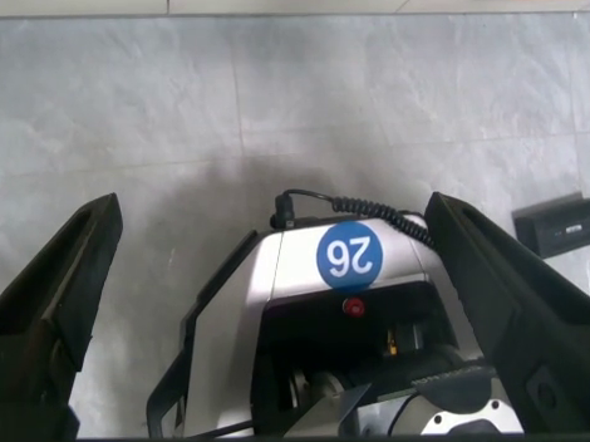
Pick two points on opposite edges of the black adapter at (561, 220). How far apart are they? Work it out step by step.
True span ≈ 10.2 cm
Endpoints: (556, 203), (571, 249)
Span in pixels = √((571 − 556)² + (249 − 203)²) = 48 px
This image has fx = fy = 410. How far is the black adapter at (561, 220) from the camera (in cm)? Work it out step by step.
Depth = focal length × true span ÷ span in pixels = 410 × 10.2 ÷ 48 = 87.1 cm
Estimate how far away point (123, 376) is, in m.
0.72
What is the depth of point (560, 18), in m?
0.91
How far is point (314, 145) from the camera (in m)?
0.80
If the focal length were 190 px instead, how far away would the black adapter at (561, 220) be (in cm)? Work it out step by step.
Depth = focal length × true span ÷ span in pixels = 190 × 10.2 ÷ 48 = 40.4 cm
